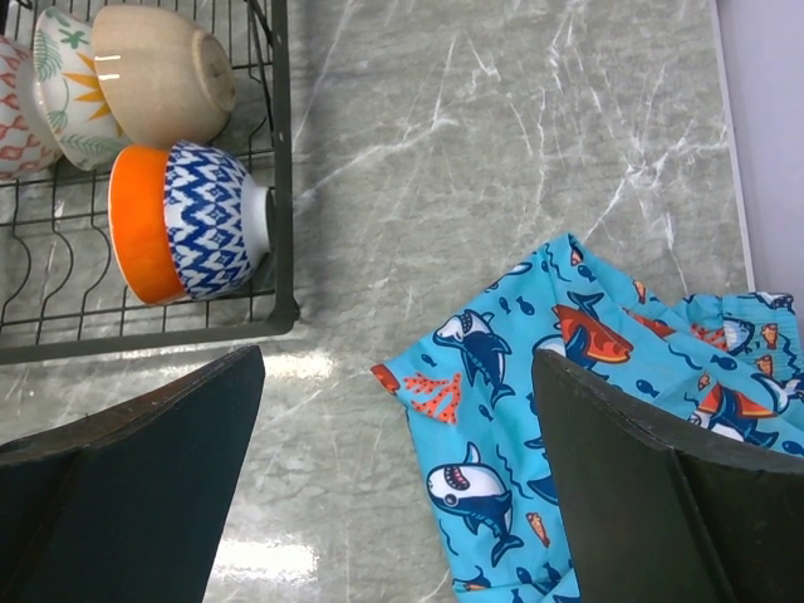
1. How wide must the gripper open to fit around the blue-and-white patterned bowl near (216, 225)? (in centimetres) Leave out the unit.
6.5
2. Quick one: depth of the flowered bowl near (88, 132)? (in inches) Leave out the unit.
14.5
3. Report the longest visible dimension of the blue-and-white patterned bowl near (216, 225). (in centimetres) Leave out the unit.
10.2
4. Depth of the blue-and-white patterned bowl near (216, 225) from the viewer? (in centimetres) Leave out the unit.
32.1
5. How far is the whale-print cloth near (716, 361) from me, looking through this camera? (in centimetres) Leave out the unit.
32.9
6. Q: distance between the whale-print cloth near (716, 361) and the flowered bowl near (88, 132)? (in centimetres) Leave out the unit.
48.1
